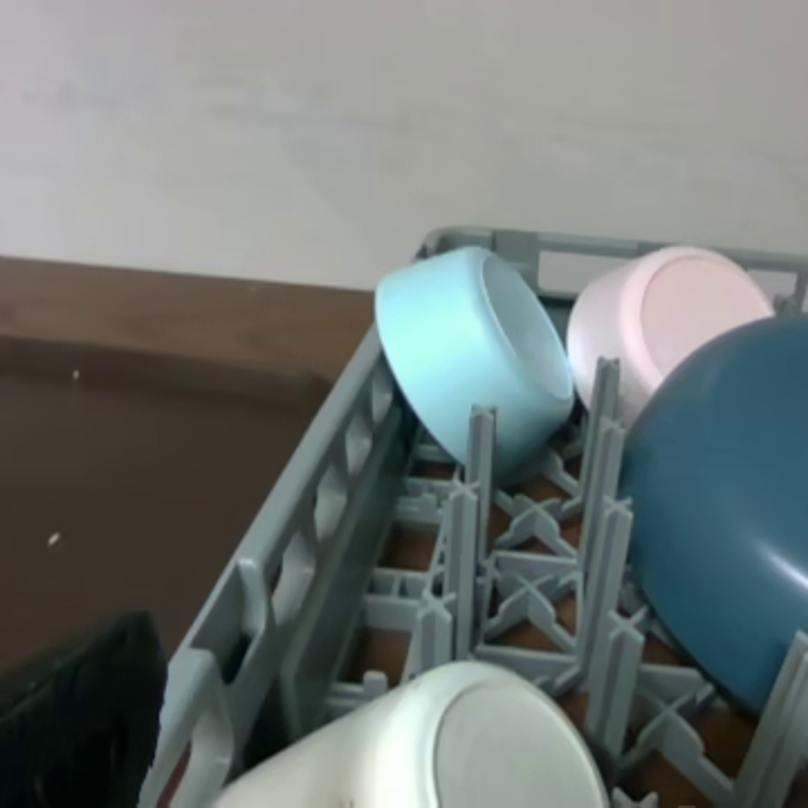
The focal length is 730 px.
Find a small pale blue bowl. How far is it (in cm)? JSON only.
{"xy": [474, 349], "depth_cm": 32.1}
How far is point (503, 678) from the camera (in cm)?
16.0
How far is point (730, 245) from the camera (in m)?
0.57
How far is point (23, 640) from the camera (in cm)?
28.9
